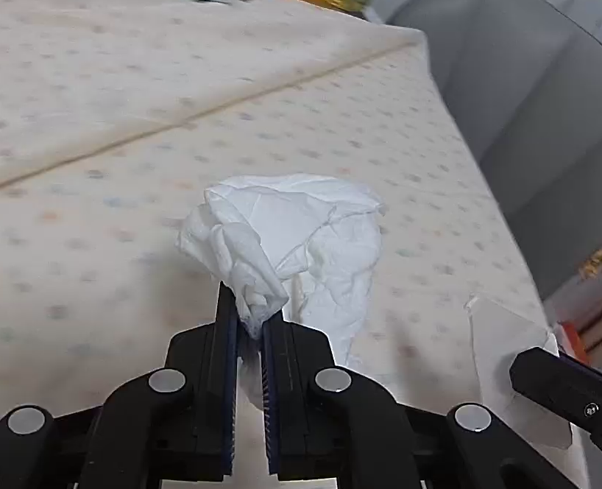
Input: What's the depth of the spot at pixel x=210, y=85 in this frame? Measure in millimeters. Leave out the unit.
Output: 306
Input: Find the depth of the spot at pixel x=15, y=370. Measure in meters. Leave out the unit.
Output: 0.152
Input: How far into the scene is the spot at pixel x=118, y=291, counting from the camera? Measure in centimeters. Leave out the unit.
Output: 19.6
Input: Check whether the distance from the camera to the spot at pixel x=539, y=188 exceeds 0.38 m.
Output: yep
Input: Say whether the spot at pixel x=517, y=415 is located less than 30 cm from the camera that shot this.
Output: yep
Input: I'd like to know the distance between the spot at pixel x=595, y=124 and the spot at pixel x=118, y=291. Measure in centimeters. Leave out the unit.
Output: 66.1
